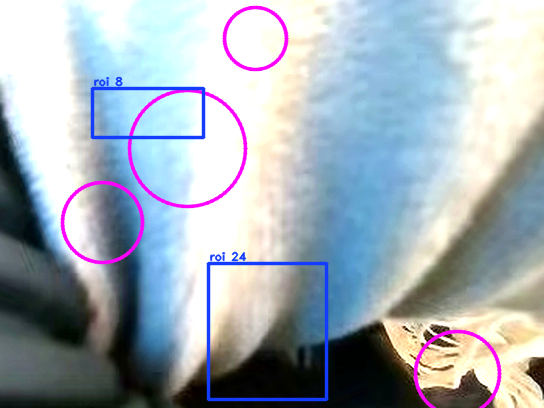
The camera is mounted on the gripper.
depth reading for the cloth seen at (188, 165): 5.4 cm
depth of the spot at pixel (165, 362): 6.8 cm
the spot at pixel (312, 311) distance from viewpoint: 7.4 cm
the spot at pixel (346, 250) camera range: 6.8 cm
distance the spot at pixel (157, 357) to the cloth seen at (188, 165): 2.9 cm
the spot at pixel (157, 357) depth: 6.8 cm
